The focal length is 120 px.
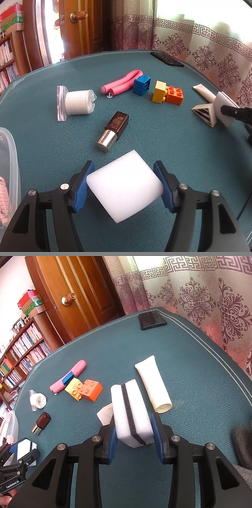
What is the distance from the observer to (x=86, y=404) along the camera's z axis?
0.205 m

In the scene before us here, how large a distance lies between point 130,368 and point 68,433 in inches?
6.48

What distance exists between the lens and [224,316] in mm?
150

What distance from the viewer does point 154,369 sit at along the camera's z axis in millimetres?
171

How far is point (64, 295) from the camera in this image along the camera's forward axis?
0.466 m

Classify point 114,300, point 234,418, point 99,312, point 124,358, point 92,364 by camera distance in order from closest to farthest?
point 234,418
point 124,358
point 92,364
point 99,312
point 114,300

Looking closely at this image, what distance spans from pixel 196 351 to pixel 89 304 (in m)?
0.732

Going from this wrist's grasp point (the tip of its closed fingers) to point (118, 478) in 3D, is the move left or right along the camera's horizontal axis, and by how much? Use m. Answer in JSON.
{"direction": "left", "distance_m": 0.022}

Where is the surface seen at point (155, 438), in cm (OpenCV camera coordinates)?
(2.4, 4.8, 9.1)

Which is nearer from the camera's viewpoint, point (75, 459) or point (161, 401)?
point (75, 459)

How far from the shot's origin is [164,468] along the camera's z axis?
0.326 ft

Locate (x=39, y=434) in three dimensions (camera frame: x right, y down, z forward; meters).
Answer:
(-0.198, 0.116, 0.198)

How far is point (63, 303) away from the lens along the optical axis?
48.2cm

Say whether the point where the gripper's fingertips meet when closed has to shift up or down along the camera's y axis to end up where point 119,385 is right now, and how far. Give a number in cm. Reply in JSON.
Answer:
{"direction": "up", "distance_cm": 3.6}

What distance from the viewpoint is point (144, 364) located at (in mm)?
192

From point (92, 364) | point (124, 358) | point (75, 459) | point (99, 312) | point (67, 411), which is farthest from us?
point (99, 312)

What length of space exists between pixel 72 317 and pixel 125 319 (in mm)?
335

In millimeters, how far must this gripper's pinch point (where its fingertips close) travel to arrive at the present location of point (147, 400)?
45

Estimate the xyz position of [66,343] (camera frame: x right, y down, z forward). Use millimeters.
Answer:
(-717, -467, 1254)

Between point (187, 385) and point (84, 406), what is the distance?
17.7 cm

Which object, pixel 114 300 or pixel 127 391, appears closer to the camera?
pixel 127 391

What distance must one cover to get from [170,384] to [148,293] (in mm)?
470

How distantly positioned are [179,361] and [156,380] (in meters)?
0.073

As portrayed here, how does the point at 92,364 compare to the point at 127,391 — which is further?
the point at 92,364

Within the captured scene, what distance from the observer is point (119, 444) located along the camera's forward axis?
13.7cm

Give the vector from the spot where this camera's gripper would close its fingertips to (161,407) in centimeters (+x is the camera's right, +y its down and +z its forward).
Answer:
(3.2, -1.0, 0.7)

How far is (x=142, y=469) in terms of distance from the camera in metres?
0.107
